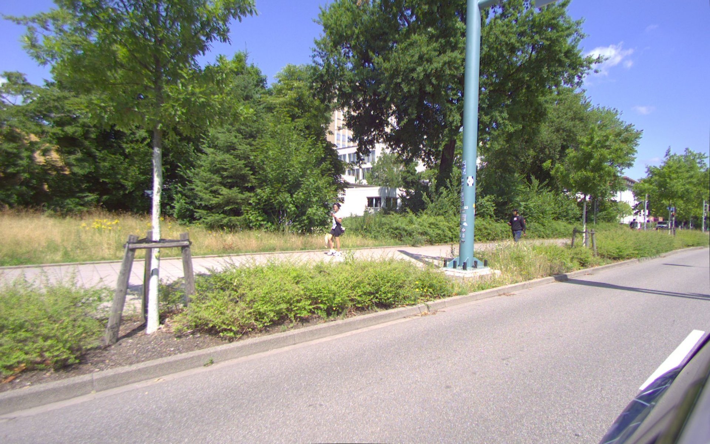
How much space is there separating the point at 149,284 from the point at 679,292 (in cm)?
1073

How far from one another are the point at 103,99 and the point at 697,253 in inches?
960

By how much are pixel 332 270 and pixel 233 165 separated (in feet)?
34.4

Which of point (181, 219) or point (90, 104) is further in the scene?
point (181, 219)

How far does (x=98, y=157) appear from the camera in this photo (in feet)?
59.1

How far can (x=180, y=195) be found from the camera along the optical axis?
18896 mm

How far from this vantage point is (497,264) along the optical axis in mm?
9012

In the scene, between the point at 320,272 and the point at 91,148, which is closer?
the point at 320,272

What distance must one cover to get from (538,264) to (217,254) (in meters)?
8.81

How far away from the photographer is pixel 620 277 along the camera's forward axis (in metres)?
9.87

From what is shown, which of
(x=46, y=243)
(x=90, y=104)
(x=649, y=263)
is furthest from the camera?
(x=649, y=263)

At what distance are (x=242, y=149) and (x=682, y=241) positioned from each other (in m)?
24.1

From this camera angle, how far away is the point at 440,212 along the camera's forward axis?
715 inches

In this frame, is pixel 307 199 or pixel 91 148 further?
pixel 91 148

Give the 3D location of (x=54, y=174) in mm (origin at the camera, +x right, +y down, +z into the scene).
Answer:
(-14773, -2061, 18342)

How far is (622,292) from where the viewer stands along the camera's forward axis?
25.2 feet

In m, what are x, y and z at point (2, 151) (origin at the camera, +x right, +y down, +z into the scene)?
(-15.98, -2.93, 16.88)

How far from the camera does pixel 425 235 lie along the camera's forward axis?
53.0ft

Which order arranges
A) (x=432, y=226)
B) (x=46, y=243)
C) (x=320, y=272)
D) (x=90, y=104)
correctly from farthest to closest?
1. (x=432, y=226)
2. (x=46, y=243)
3. (x=320, y=272)
4. (x=90, y=104)

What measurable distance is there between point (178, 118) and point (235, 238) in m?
8.31

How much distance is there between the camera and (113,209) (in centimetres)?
1978

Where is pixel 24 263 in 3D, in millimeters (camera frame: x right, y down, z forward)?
(-7023, 953, 7908)

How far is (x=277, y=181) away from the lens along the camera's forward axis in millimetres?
14713
